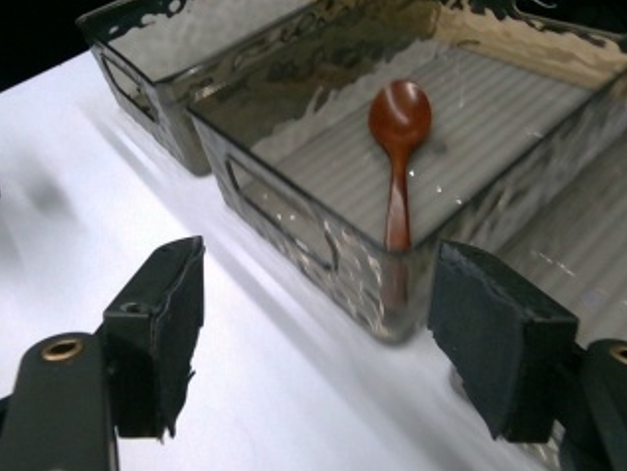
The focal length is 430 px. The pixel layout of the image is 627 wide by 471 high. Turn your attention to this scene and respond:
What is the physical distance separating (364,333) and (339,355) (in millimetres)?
17

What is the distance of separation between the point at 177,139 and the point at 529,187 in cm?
20.8

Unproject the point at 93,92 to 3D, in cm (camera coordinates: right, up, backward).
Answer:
(-21.9, 14.4, -41.0)

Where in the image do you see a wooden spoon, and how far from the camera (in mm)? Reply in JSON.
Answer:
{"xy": [398, 155], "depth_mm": 275}

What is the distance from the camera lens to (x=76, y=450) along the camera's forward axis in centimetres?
4.6

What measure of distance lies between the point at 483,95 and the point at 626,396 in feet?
0.977

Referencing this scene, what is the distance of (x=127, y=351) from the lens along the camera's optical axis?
6.4 centimetres

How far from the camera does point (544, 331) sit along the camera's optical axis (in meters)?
0.071

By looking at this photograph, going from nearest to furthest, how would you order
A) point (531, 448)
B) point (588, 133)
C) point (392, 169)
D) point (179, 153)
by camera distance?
point (531, 448) → point (588, 133) → point (392, 169) → point (179, 153)

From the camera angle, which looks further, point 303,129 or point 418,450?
point 303,129

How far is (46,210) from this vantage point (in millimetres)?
305

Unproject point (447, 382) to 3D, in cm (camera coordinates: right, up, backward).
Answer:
(5.8, -6.4, -19.3)

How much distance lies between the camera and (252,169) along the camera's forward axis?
0.199 metres

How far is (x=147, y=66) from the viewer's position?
0.383 metres

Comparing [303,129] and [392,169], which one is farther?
[303,129]

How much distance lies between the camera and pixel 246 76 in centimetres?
26.7

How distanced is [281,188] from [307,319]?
0.240 ft

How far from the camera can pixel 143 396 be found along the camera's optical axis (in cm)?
6.6
